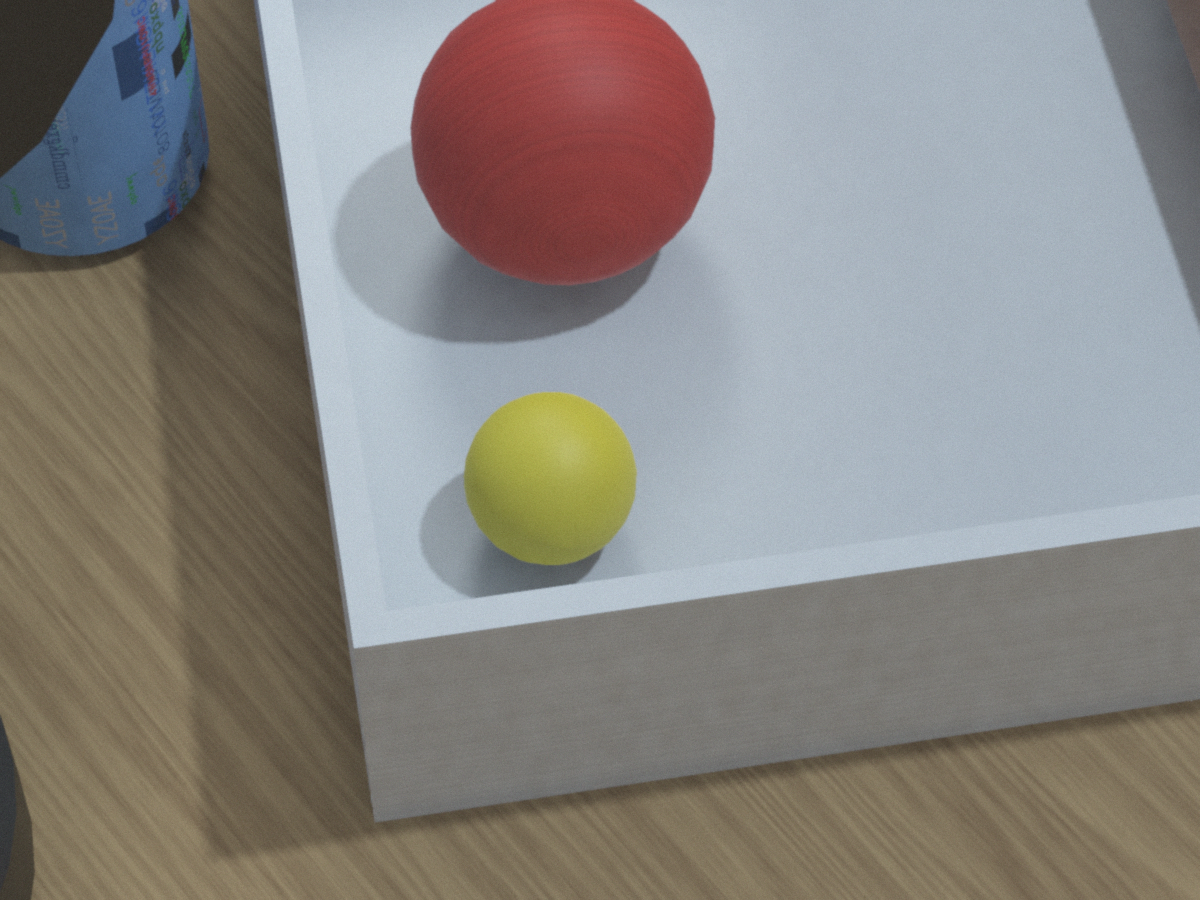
Prompt: Quick one: depth of the point at [772, 293]?
[a] 79.2 centimetres [b] 141.3 centimetres
Response: [a] 79.2 centimetres

Prompt: What's the as-the-crow-flies distance from the point at [348, 574] to the ball at [550, 478]?
[a] 10.6 centimetres [b] 15.6 centimetres [c] 4.9 centimetres [d] 7.2 centimetres
Response: [d] 7.2 centimetres

Prompt: distance camera the ball at [550, 478]
[a] 71.7 centimetres [b] 159.9 centimetres [c] 107.1 centimetres
Response: [a] 71.7 centimetres

Prompt: How far back from the lens is the point at [746, 132]?
[a] 82.1 centimetres [b] 241.1 centimetres [c] 140.7 centimetres [d] 47.9 centimetres
Response: [a] 82.1 centimetres

Prompt: How long would a straight line from the point at [894, 174] to the point at [156, 565] be?
[a] 21.3 centimetres [b] 10.2 centimetres
Response: [a] 21.3 centimetres

Prompt: From the camera's point of view, which is nearer: the point at [894, 174] or the point at [348, 574]?
[a] the point at [348, 574] [b] the point at [894, 174]
Response: [a] the point at [348, 574]

